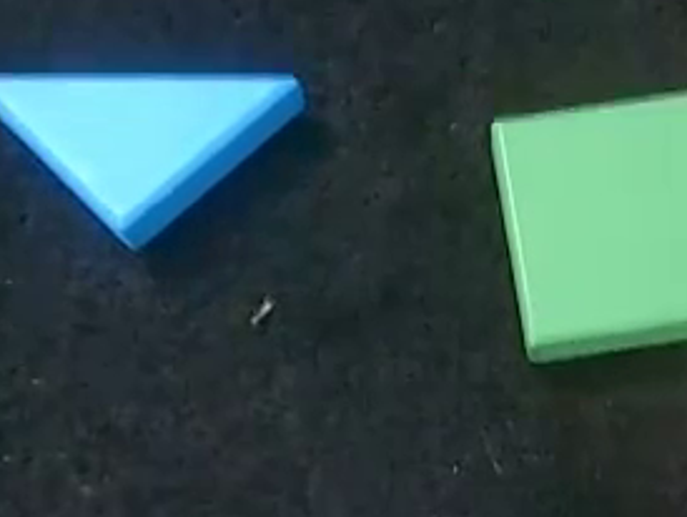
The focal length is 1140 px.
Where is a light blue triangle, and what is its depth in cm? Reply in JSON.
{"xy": [136, 136], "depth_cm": 16.3}
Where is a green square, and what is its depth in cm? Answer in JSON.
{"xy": [630, 222], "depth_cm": 15.9}
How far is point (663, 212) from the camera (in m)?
0.16
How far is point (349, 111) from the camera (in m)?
0.17
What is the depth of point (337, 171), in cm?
17.0
